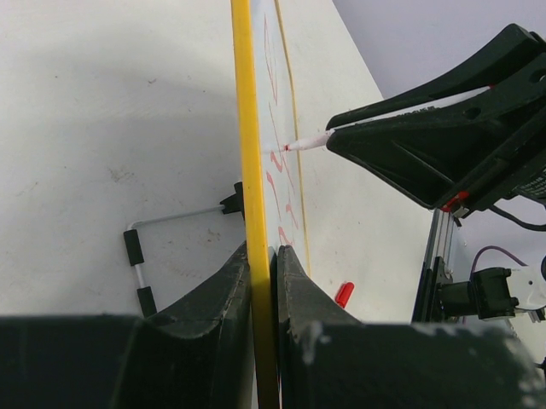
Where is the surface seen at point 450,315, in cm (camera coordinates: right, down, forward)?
(32.9, 20.7, 67.2)

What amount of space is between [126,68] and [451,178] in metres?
0.278

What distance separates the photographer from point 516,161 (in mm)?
204

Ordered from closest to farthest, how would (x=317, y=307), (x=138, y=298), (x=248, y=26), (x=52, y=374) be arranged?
(x=52, y=374)
(x=317, y=307)
(x=248, y=26)
(x=138, y=298)

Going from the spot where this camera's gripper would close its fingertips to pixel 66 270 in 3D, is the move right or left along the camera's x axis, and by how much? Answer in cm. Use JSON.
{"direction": "left", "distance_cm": 13.6}

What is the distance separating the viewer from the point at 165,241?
0.307m

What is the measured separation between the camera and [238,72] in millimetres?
123

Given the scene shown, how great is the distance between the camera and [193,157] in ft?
1.161

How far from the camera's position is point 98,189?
278 mm

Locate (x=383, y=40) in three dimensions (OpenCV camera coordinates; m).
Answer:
(0.228, -0.338, 0.755)

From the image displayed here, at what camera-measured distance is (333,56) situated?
0.649m

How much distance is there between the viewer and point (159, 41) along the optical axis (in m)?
0.363

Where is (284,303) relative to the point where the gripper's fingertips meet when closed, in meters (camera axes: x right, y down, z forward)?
(0.004, 0.004, -0.065)

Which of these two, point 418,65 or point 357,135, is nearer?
point 357,135

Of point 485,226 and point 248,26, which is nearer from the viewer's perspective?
point 248,26

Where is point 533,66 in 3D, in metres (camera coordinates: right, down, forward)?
(0.132, -0.070, 0.182)

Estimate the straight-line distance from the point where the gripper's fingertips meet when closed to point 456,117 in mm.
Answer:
131

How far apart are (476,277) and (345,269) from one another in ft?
0.999

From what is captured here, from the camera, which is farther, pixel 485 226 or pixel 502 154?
pixel 485 226

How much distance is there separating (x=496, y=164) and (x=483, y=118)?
32mm

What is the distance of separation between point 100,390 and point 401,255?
25.76 inches

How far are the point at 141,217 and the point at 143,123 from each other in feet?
0.278

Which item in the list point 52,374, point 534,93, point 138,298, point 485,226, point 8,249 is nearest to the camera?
point 52,374

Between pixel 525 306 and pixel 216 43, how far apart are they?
1.931ft

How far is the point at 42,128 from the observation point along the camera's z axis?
0.855 feet

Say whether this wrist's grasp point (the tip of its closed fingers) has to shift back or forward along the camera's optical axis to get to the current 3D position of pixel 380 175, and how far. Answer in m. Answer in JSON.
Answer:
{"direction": "forward", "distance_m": 0.083}

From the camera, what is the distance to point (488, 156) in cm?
20.5
